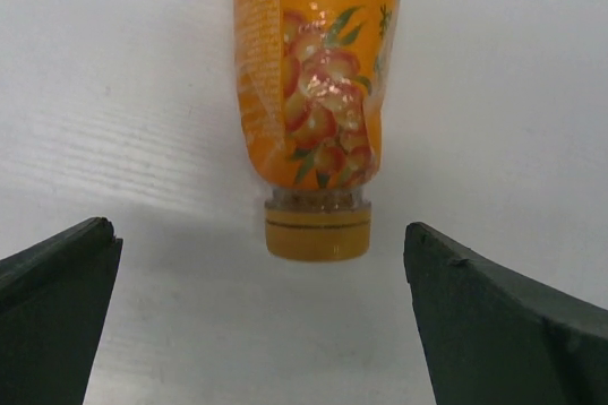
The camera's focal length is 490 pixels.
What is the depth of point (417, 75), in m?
0.215
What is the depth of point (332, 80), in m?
0.151
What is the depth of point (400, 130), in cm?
21.4
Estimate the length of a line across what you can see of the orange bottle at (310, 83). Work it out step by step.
Real span ≈ 5.1 cm
Edges: (237, 80), (385, 88)
Span in the image = √((385 - 237)² + (88 - 80)²) = 148 px
